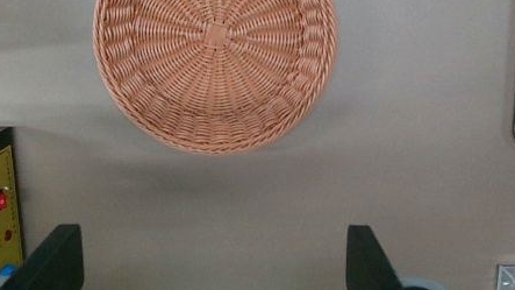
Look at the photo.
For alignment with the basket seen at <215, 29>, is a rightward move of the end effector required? no
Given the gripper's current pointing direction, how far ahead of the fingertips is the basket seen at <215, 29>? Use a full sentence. Counting only the direction the gripper points, the basket seen at <215, 29> is ahead of the jaw tips by 43.5 cm.
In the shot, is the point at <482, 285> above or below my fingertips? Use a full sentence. The point at <482, 285> appears below the fingertips in the shot.
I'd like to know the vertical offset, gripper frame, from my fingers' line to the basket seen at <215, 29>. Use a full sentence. Viewed through the wrist-mounted camera, the basket seen at <215, 29> is displaced vertically from the gripper's boresight by 5.6 cm up.
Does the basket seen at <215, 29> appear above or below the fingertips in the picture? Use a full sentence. In the picture, the basket seen at <215, 29> is above the fingertips.
